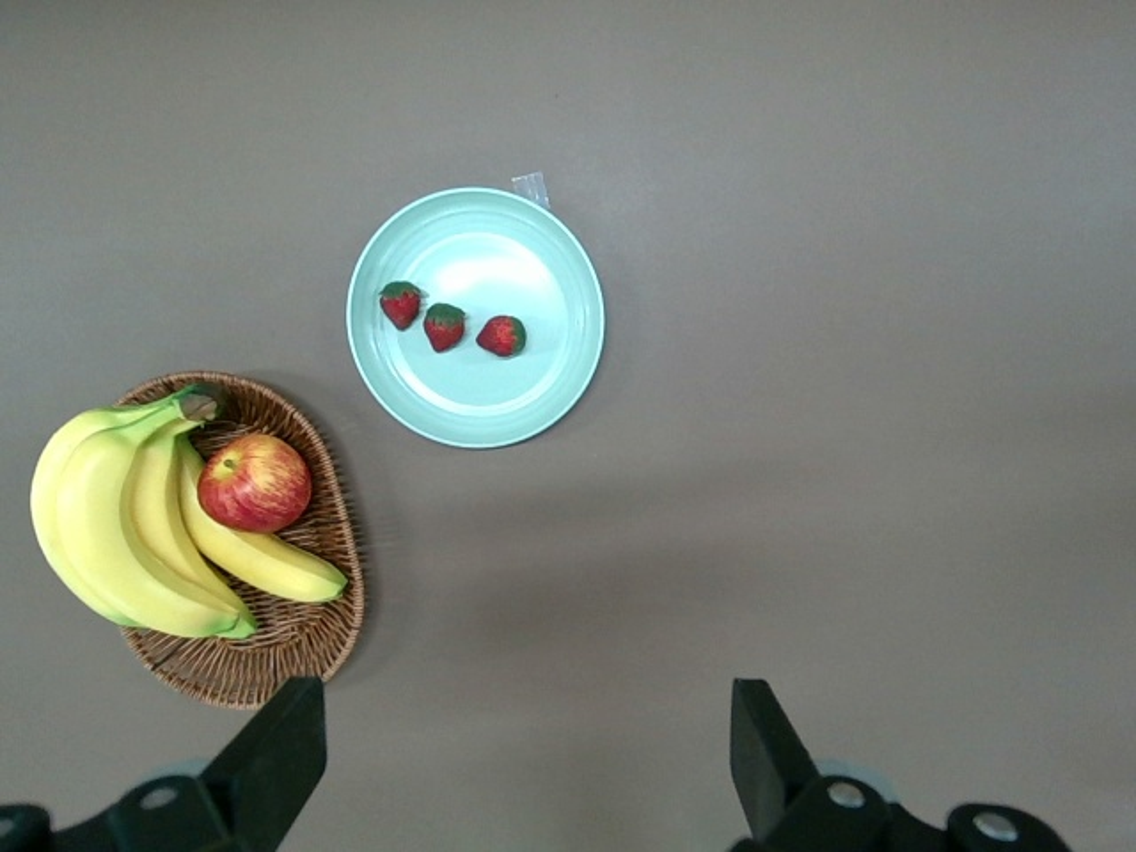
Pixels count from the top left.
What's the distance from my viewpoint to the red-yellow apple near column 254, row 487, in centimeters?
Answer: 50
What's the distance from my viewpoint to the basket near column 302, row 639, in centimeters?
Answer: 57
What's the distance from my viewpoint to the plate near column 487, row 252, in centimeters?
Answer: 54
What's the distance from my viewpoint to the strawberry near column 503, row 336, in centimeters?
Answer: 53
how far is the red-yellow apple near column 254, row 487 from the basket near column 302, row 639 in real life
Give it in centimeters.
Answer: 15
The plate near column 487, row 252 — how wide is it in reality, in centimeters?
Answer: 20
